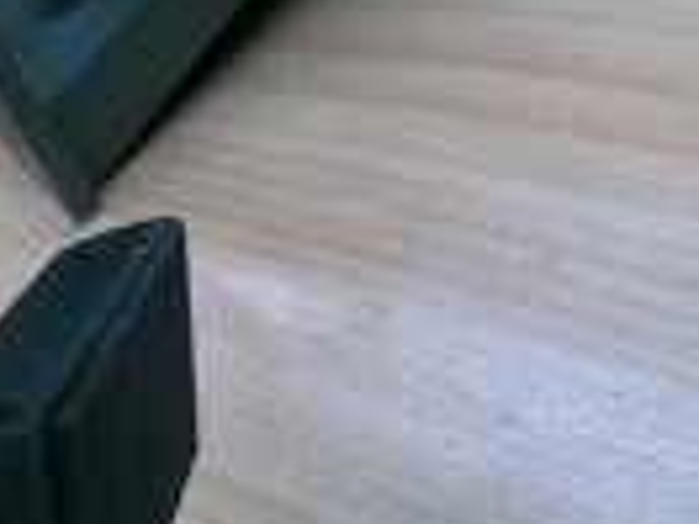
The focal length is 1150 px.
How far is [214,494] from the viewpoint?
0.135 metres

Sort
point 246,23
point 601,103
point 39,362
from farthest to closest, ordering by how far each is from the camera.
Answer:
point 246,23 > point 601,103 > point 39,362

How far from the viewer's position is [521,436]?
5.14 inches

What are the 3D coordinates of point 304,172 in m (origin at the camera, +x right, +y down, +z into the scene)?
(-0.006, -0.012, 0.160)

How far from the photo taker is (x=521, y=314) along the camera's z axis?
0.458ft

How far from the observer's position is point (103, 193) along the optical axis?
166mm

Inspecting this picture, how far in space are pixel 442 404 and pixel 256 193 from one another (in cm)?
4.3

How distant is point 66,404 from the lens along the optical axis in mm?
77

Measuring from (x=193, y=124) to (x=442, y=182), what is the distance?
0.040m

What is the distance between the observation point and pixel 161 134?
170mm

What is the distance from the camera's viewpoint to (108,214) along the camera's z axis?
16.3 cm

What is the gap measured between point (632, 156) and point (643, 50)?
1.9 cm

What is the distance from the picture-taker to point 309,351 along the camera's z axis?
0.470 feet

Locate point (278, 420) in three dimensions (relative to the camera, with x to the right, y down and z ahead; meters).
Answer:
(-0.008, 0.019, 0.139)

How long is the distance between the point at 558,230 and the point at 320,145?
0.037 meters

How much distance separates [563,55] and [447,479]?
6.6cm

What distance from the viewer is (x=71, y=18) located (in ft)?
0.519

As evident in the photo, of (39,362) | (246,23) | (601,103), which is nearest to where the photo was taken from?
(39,362)

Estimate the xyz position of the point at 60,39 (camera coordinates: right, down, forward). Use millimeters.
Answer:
(-38, -30, 157)

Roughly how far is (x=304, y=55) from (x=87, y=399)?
0.338 feet

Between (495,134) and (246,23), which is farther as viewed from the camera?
(246,23)

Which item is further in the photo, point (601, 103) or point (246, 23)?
point (246, 23)

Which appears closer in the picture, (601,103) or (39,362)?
(39,362)
